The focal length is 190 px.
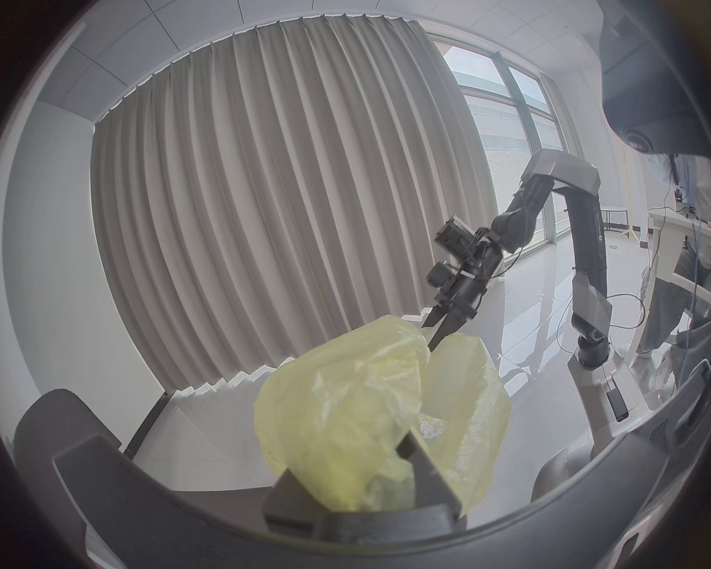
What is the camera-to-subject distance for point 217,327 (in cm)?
122.2

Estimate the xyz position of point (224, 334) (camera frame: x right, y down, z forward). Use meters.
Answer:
(-0.967, 0.359, 1.224)

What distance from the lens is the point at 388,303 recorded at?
1451 millimetres

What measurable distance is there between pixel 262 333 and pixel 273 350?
0.537ft

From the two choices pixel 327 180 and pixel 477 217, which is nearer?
pixel 327 180

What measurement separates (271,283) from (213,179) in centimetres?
81.8

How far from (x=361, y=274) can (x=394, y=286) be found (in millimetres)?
279

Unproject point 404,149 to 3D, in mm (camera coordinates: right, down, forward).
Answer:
(336, -932, 1126)

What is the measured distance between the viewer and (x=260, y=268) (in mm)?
1169

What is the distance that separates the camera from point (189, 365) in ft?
4.04

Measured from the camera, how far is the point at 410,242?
1374mm

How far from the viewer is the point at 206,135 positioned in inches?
32.84

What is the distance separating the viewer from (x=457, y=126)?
3.637 ft

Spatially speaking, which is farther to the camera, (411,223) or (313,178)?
(411,223)

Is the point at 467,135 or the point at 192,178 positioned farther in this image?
the point at 467,135

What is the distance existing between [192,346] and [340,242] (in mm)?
1426

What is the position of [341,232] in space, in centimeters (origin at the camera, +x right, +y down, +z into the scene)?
(-9.3, -35.8, 125.3)

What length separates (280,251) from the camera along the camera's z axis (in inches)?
47.71

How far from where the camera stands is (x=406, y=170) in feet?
3.91

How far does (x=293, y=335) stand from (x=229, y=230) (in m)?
0.86

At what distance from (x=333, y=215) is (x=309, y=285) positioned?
1.620 ft
